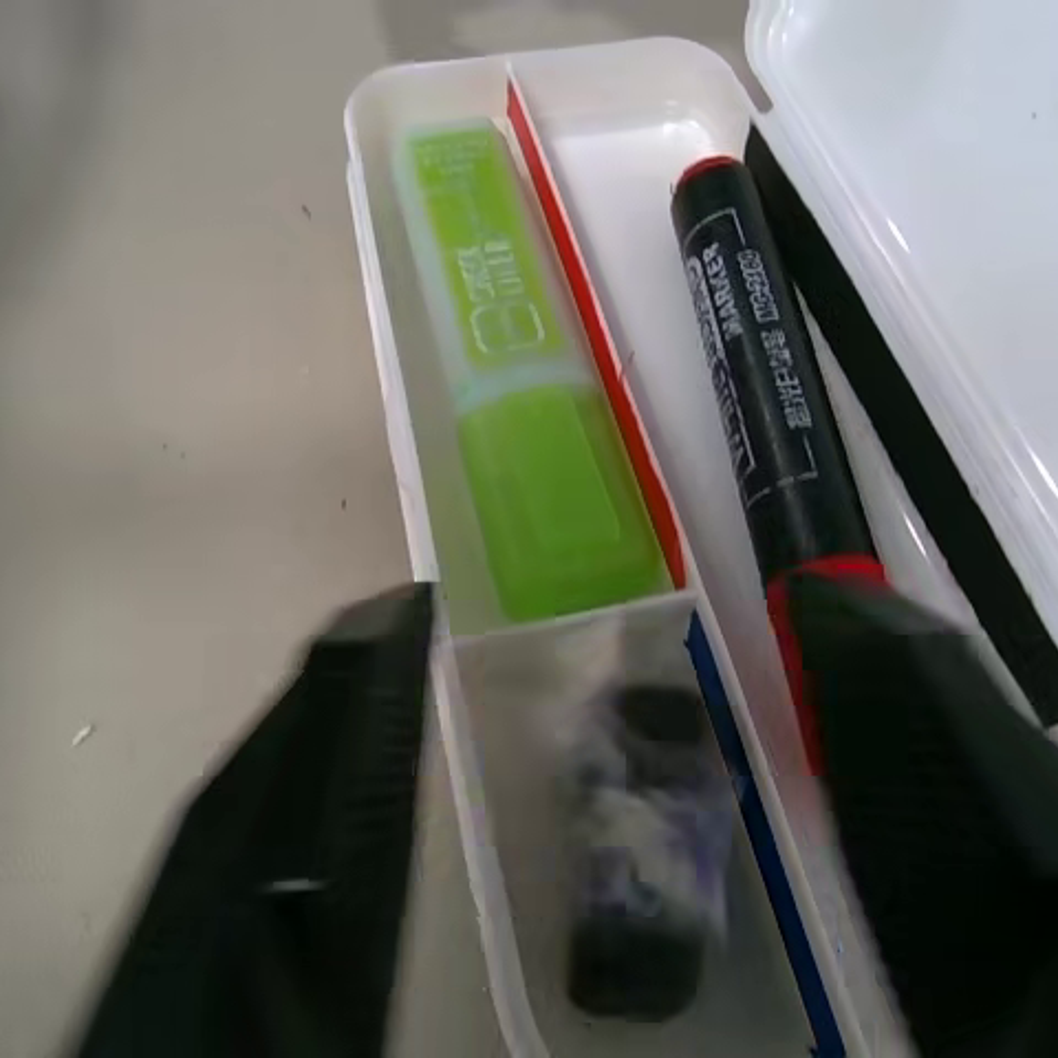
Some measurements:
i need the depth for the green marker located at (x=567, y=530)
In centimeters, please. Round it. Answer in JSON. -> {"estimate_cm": 14}
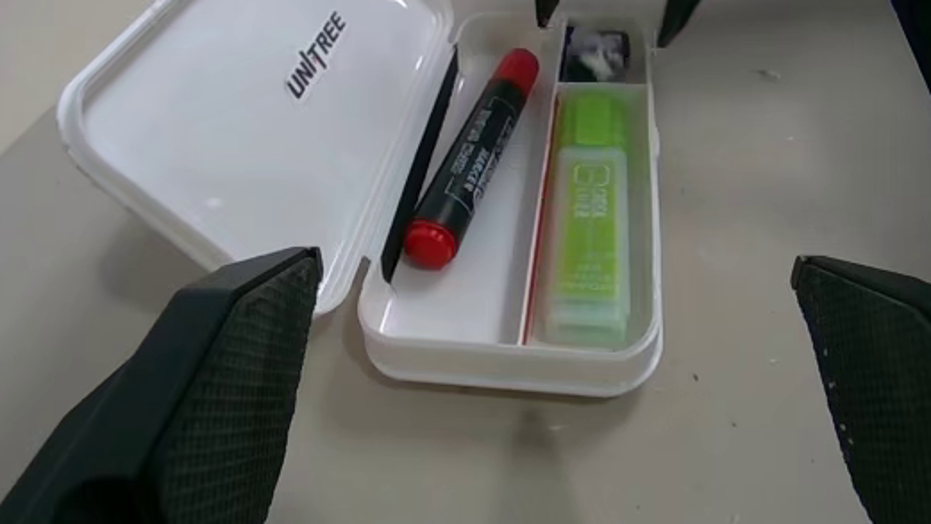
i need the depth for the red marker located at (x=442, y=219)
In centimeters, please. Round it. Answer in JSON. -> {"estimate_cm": 22}
